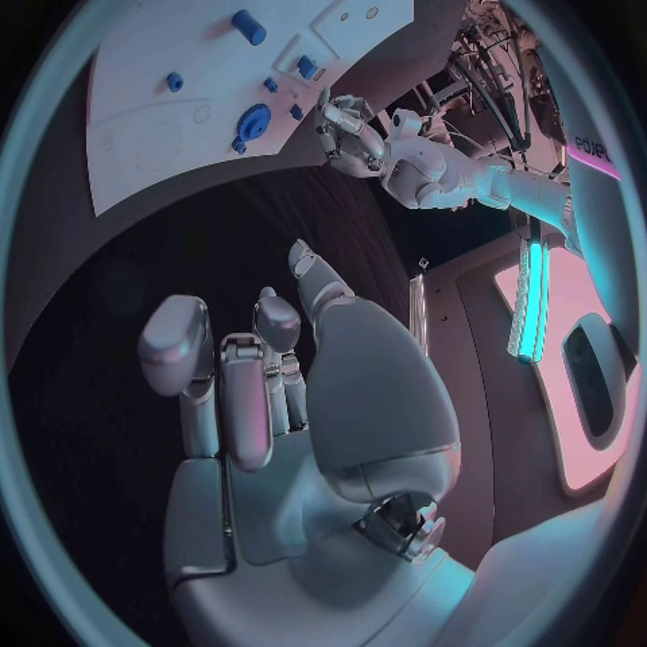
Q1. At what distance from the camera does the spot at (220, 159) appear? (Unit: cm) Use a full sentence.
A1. Relative to the camera, the spot at (220, 159) sits at a depth of 23.4 centimetres.

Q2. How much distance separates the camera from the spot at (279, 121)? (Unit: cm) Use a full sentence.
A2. From where the picture was taken, the spot at (279, 121) is about 25.7 centimetres away.

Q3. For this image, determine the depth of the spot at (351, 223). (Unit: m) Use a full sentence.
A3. Relative to the camera, the spot at (351, 223) sits at a depth of 1.488 metres.

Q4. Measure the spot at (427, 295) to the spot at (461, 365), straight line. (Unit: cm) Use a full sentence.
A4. distance from the spot at (427, 295) to the spot at (461, 365) is roughly 104.8 centimetres

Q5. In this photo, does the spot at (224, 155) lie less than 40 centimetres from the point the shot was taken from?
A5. yes

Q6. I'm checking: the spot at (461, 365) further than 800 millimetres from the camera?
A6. yes

